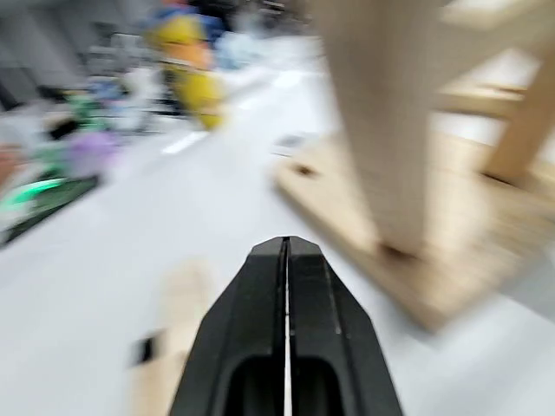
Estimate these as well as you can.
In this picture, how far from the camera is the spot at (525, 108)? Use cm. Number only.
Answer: 16.2
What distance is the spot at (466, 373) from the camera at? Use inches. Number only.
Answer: 5.0
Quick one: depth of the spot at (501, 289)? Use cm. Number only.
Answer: 14.8
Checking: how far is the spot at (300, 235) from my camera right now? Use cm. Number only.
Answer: 23.3
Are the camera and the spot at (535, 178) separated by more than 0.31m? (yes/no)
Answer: no
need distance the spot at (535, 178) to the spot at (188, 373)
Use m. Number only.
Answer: 0.238
